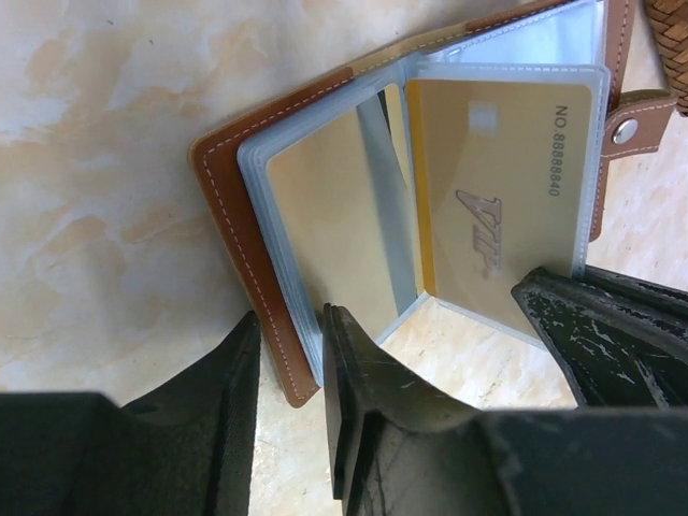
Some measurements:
Prompt: How wide must the gripper open to fit around the gold card near (x=499, y=133), in mm? Number only.
Response: 52

